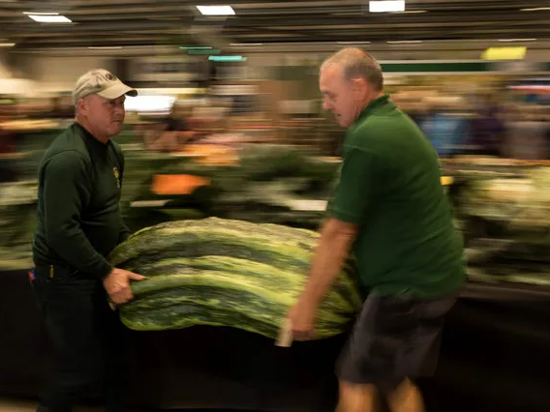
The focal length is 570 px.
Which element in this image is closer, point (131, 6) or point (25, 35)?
point (131, 6)

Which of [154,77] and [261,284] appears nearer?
[261,284]

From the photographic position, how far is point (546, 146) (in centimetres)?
330

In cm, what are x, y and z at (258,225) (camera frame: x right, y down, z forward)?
(-6, 7, 197)

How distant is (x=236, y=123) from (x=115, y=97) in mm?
901

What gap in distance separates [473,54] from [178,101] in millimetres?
6085

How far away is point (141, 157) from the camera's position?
232 cm

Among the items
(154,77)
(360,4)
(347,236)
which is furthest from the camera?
(360,4)

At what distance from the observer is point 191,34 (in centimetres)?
269

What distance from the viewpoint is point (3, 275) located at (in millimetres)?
2250

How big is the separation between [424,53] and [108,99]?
827cm

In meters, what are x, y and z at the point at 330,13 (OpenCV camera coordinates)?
(0.75, -2.59, 7.60)

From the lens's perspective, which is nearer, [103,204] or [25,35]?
[103,204]

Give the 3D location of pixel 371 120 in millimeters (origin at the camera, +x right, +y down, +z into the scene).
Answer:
(248, -221, 1461)

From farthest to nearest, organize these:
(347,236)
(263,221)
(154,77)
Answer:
(154,77)
(263,221)
(347,236)

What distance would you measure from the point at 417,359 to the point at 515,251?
661 millimetres

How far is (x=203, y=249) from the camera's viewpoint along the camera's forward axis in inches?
73.0

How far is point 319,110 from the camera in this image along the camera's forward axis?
97.0 inches

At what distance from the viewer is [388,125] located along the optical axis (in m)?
1.46

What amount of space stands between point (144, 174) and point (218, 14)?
4.81 metres

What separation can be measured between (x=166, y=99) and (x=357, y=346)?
1.73m

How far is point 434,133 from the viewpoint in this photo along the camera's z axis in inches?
129

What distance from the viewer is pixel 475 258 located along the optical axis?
2051 millimetres
